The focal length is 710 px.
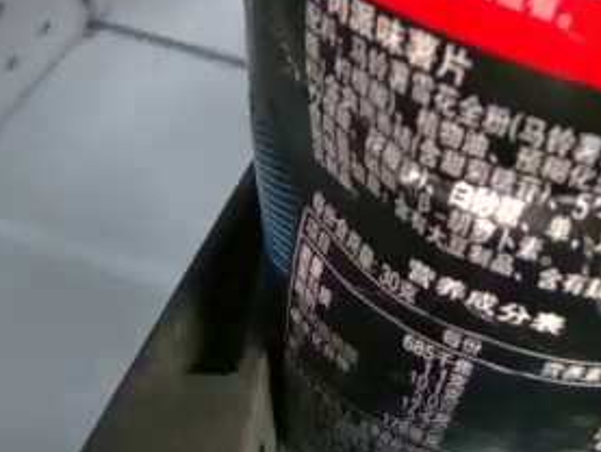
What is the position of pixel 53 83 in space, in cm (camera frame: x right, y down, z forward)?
(-10.3, -6.0, 30.9)

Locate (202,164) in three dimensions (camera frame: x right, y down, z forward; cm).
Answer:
(-3.7, -2.5, 28.4)

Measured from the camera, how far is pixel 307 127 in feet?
0.203

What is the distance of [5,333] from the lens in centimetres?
23.1

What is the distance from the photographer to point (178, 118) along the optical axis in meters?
0.301

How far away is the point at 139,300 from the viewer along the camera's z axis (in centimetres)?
24.3

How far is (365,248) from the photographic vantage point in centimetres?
6.4

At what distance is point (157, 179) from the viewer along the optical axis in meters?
0.277

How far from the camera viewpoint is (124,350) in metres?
0.231

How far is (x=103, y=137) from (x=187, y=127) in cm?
3.3

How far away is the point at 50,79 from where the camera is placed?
12.21 inches

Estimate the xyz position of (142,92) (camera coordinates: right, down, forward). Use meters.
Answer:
(-0.066, -0.057, 0.309)

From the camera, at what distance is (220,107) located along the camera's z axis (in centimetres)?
30.7
